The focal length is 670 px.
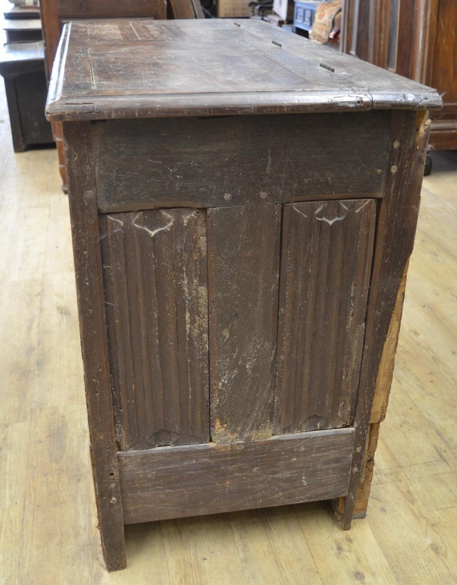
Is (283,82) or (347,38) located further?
(347,38)

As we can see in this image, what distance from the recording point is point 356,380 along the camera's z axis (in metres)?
1.26

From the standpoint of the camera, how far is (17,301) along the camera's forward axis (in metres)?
2.37

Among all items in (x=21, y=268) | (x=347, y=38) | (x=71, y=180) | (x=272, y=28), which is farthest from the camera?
(x=347, y=38)

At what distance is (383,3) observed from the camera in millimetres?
3432

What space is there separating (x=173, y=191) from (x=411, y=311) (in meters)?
1.44

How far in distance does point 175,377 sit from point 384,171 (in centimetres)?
50

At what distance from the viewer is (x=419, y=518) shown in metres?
1.44

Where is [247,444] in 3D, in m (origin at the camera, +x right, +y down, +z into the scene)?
(0.04, 0.29, 1.27)

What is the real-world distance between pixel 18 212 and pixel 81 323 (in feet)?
7.33

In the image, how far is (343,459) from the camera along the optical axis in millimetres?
1327

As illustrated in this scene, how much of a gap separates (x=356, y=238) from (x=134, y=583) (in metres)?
0.78

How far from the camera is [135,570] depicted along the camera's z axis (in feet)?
4.32

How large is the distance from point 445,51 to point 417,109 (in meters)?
2.56

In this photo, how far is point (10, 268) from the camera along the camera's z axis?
2.62m

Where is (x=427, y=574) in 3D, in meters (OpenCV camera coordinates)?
(0.39, 0.55, 1.30)

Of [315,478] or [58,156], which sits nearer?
[315,478]

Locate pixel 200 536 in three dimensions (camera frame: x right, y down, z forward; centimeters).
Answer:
(-6, 51, 139)

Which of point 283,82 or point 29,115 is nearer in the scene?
point 283,82

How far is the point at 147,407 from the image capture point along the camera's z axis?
1.21 meters

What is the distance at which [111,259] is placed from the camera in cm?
107

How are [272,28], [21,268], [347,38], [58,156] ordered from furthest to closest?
1. [347,38]
2. [58,156]
3. [21,268]
4. [272,28]
